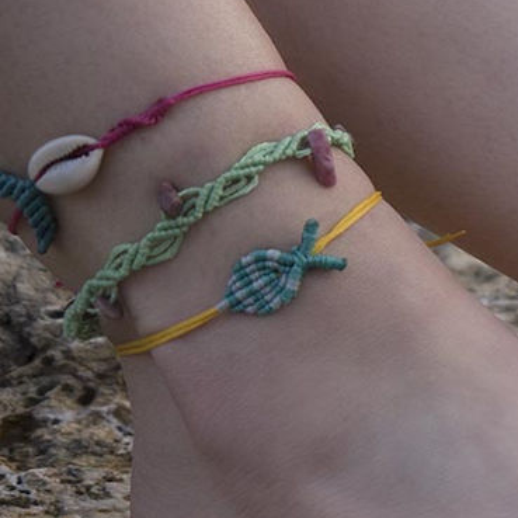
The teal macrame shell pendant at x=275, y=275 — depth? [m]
0.561 m
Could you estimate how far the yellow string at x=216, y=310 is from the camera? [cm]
56.8 cm
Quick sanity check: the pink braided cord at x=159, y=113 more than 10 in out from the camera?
yes
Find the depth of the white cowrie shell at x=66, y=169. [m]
0.563 m
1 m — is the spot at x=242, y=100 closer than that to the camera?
yes
